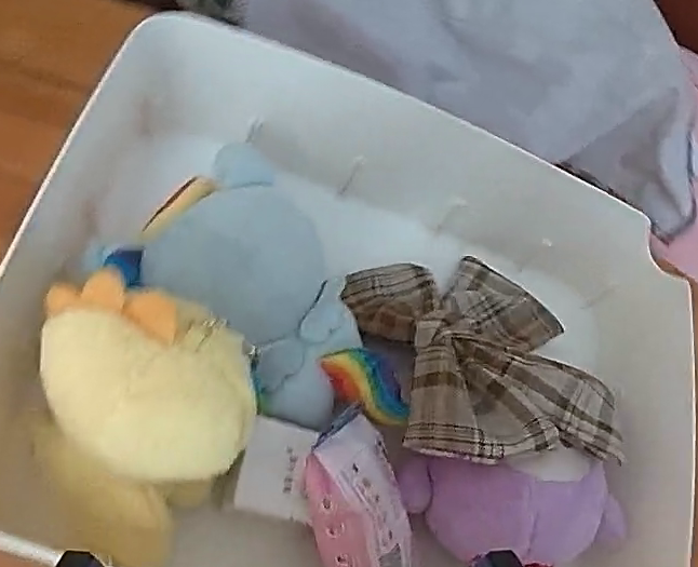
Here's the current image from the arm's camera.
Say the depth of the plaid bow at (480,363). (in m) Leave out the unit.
0.293
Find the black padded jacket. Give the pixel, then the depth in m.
not in frame
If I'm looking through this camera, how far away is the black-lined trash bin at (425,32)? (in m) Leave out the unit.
can't see any black-lined trash bin
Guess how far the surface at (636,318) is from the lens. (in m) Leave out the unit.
0.365
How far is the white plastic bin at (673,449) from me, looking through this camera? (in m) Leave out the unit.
0.296
